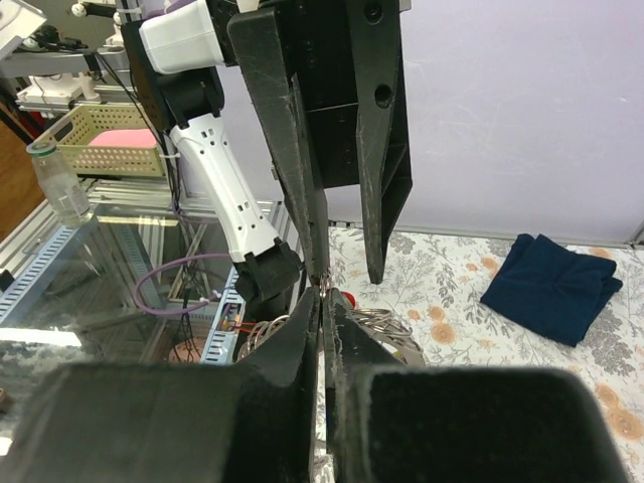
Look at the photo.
From the camera's point of view, which is nearer: point (46,106) or point (306,212)?
Answer:
point (306,212)
Checking: how far is point (28,257) from my camera right now?
Answer:
29.0 in
What's the distance to point (247,290) from the camera position?
Answer:
21.9 in
Can you estimate how far point (247,290) is from point (537,37)?
Answer:
23.7 in
Point (628,249) from point (46,106), distance?
Answer:
62.5 in
